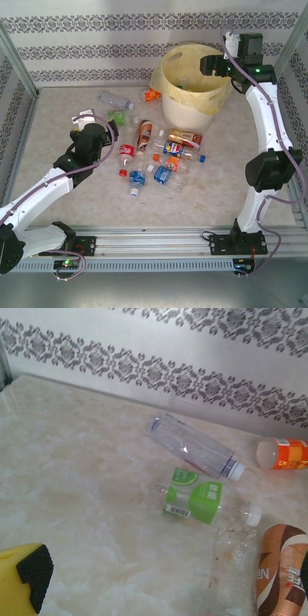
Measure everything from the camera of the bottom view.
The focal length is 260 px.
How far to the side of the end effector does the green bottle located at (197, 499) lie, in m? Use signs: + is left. -0.030
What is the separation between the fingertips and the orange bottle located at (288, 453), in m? 0.401
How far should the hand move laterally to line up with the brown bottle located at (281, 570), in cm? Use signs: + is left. -12.5
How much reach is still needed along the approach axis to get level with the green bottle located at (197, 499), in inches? 8.7
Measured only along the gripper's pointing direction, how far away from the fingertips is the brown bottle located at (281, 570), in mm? 144
